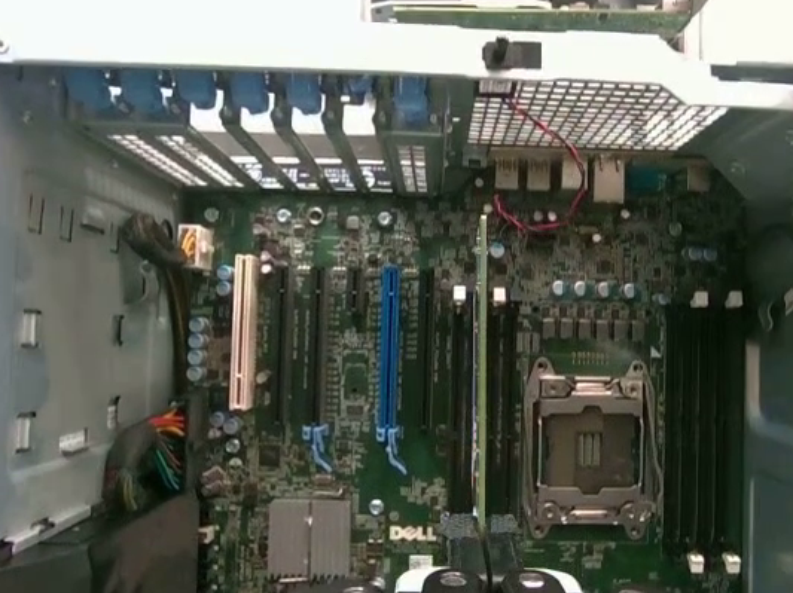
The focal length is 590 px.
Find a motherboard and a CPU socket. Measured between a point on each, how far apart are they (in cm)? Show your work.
Motherboard: at (441, 360), depth ≈ 33.7 cm
CPU socket: at (589, 448), depth ≈ 33.5 cm
Difference across the image ≈ 9.9 cm
Depth difference = 33.7 - 33.5 = 0.2 cm
Straight-line distance = √(difference across the image² + depth difference²) = √(9.9² + 0.2²) = 9.9 cm
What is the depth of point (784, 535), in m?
0.301
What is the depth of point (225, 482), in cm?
33.1
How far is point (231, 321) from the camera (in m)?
0.334
